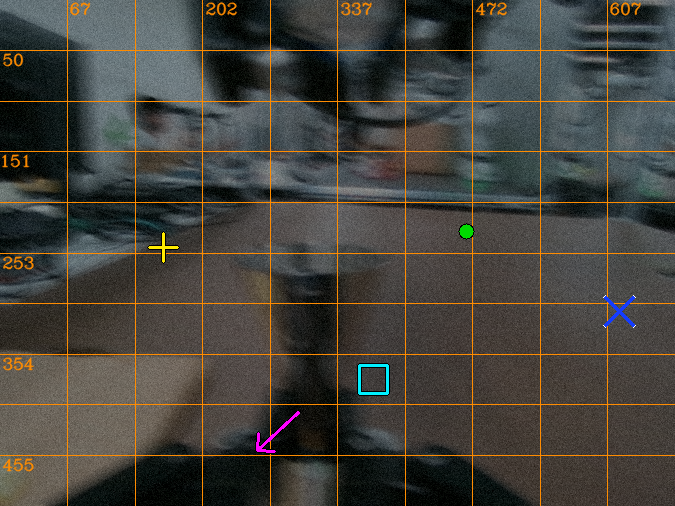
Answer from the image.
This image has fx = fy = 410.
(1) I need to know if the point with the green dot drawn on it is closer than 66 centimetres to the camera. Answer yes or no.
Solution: no
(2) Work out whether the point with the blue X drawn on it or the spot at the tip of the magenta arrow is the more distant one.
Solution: the point with the blue X drawn on it
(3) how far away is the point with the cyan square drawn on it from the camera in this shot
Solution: 35 centimetres
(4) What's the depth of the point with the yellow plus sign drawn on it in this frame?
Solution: 75 centimetres
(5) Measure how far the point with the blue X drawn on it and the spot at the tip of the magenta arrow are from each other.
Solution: 56 centimetres
